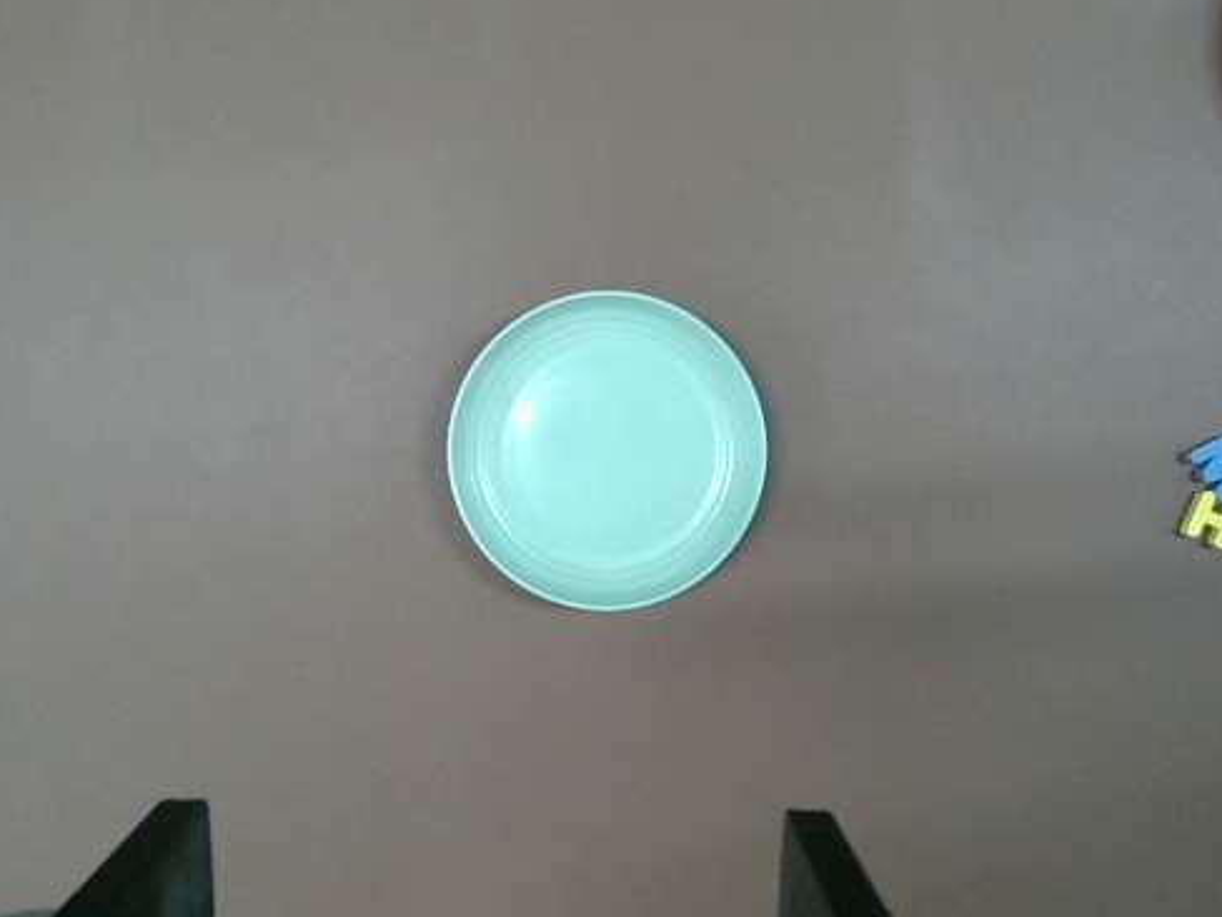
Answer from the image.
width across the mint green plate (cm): 20.0
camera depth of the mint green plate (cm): 62.6
